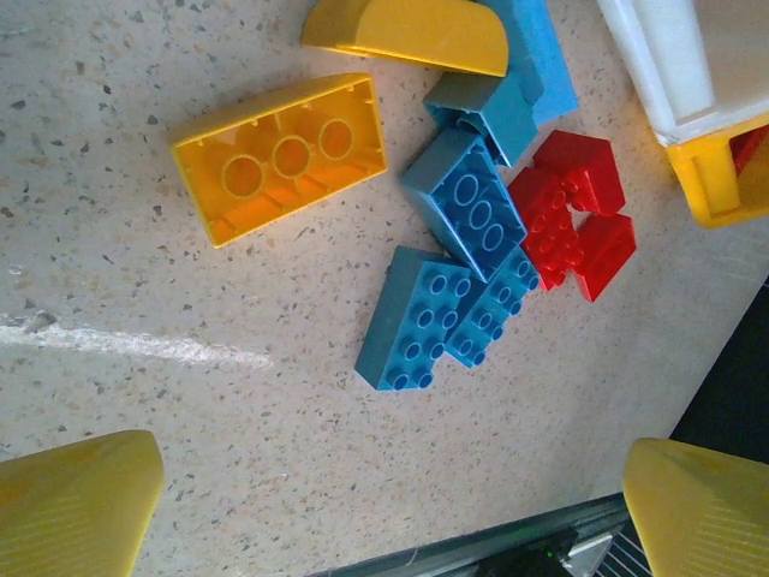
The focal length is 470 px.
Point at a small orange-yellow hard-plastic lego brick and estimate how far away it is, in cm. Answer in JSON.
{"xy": [270, 155], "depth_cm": 13.5}
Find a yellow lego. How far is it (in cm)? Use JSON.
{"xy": [449, 35], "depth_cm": 14.1}
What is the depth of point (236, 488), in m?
0.210
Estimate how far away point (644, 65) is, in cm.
20.8
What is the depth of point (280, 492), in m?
0.228
